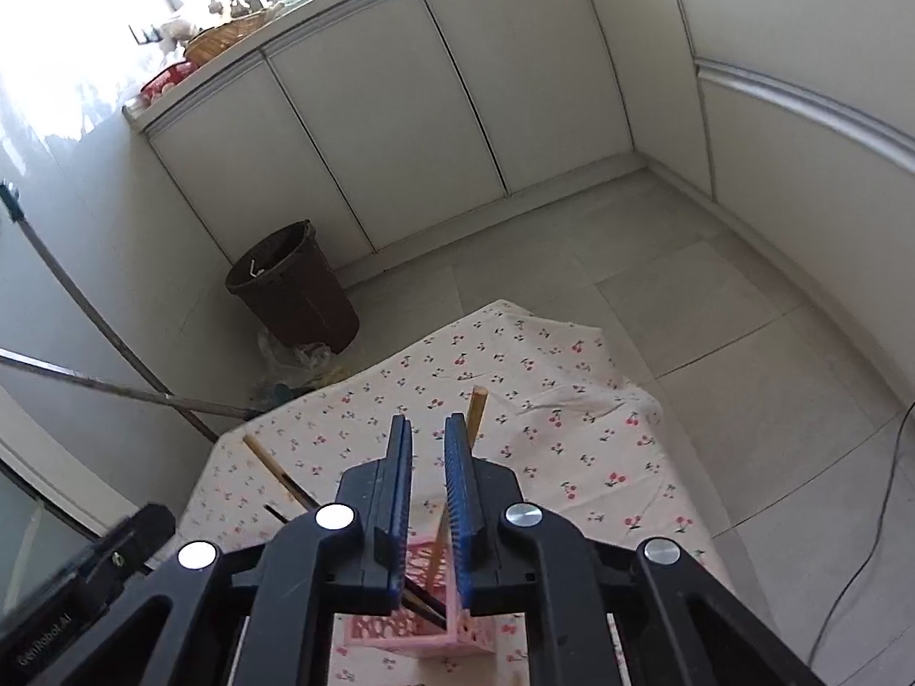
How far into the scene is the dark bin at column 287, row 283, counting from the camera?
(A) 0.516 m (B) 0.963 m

B

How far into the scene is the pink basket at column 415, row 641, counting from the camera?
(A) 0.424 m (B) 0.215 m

B

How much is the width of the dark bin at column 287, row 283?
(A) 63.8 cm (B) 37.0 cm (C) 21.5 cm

C

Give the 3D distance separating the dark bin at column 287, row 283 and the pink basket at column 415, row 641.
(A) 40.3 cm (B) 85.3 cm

B

